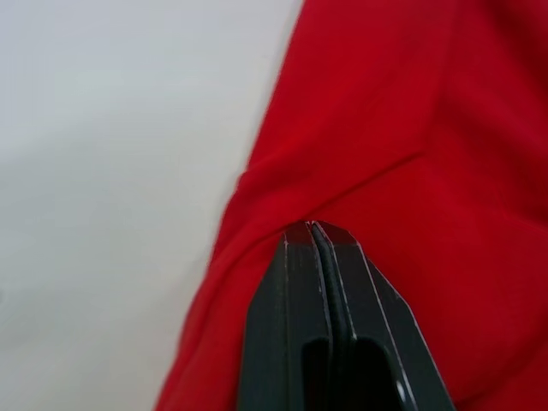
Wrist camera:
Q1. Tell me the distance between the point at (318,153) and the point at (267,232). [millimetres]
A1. 29 mm

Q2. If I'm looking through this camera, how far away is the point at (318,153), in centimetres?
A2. 10.3 cm

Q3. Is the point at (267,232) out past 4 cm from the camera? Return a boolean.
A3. true

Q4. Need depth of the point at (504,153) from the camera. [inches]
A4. 4.0 in

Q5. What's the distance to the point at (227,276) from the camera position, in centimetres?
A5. 8.8 cm

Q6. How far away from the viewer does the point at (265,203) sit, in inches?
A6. 3.9 in

